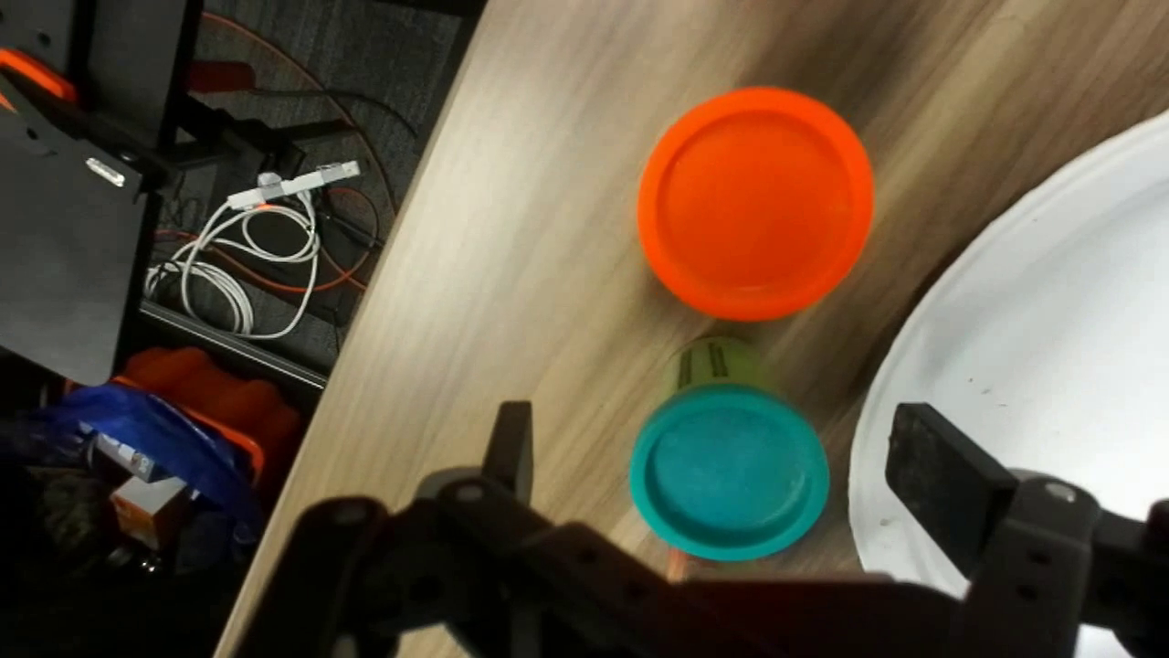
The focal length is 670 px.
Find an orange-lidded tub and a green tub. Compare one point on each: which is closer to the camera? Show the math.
Orange-lidded tub: pixel (756, 206), depth ~ 14.9 cm
Green tub: pixel (730, 471), depth ~ 17.7 cm
Compare the depths: 14.9 < 17.7
Answer: orange-lidded tub
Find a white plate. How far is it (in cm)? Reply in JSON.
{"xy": [1050, 366], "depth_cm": 20.4}
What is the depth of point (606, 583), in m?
0.086
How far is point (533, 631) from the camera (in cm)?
9.6
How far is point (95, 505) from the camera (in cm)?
119.1
